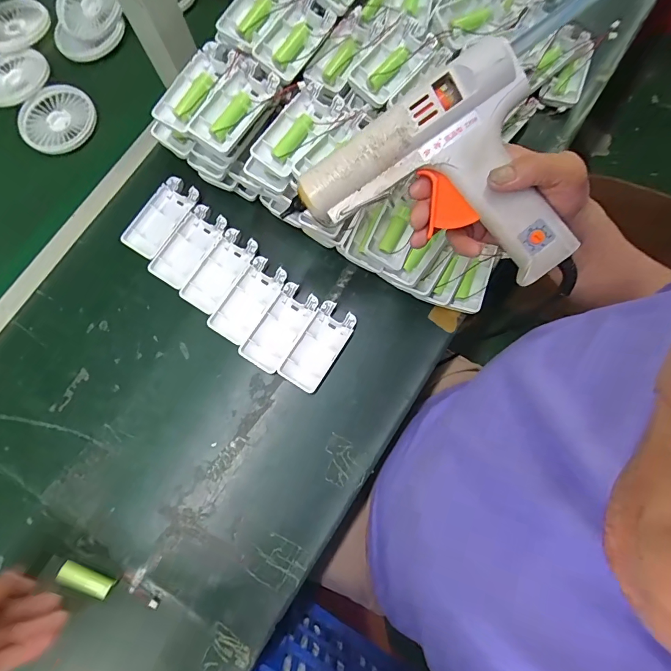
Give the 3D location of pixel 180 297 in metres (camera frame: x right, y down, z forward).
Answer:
(-0.166, -0.040, 0.425)

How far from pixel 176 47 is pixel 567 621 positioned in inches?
21.34

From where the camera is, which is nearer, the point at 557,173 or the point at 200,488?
the point at 557,173

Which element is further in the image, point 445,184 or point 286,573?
point 286,573

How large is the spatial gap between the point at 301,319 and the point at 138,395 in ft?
0.616

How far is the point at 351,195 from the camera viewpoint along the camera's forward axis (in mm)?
299

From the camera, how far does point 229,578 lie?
1.264 feet

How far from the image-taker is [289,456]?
0.405 meters

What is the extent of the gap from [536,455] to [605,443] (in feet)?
0.122

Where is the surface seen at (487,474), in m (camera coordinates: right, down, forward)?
(0.096, 0.088, 0.251)

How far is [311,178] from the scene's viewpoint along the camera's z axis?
295 millimetres

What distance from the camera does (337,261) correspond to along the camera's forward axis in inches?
17.49

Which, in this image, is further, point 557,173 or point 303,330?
point 303,330

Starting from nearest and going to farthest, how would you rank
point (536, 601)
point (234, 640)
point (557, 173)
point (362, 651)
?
1. point (536, 601)
2. point (557, 173)
3. point (234, 640)
4. point (362, 651)

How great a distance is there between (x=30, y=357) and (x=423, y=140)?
0.441 meters

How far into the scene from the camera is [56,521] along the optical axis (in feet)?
1.291

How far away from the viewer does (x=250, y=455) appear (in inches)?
15.91

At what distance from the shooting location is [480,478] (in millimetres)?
253

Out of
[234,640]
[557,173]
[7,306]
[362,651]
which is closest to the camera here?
[557,173]

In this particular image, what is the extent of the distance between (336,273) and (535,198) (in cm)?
22.2

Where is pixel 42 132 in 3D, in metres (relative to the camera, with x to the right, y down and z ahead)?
(-0.351, -0.243, 0.476)

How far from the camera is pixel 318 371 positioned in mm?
412

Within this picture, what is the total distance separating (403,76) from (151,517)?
19.70 inches
